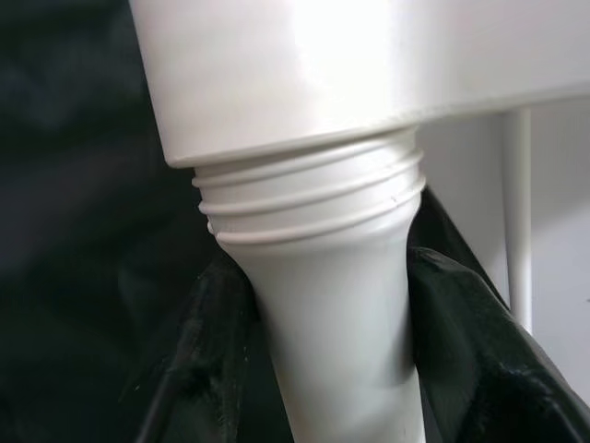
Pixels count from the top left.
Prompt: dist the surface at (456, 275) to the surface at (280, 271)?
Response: roughly 3.3 centimetres

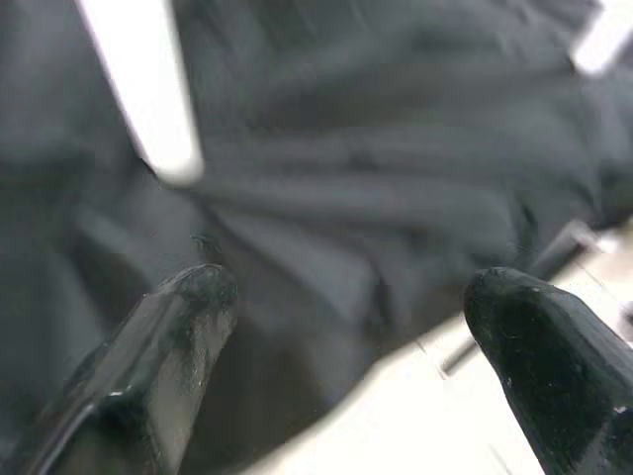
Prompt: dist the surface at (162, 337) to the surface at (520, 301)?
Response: roughly 6.6 centimetres

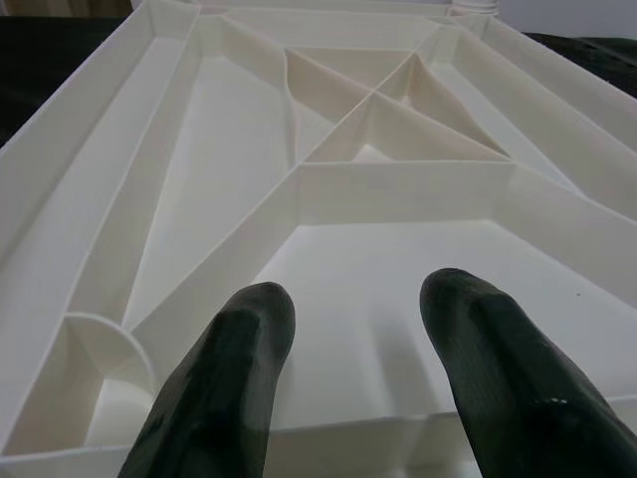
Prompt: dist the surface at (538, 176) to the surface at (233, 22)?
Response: roughly 22.1 centimetres

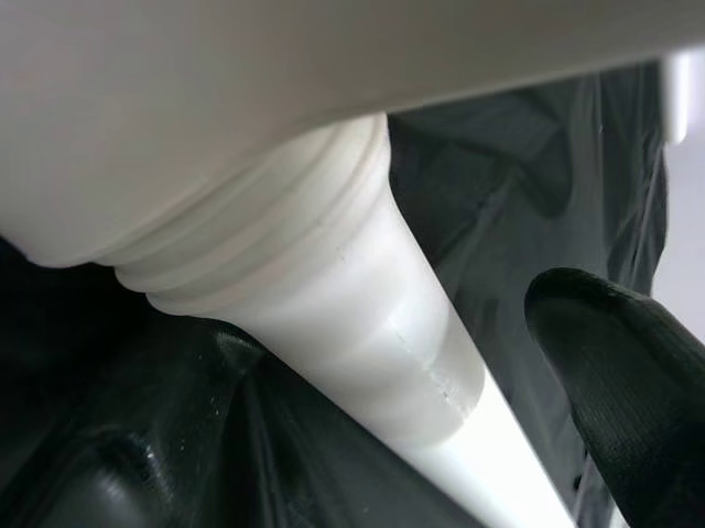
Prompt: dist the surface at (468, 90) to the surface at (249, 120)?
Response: roughly 4.4 centimetres

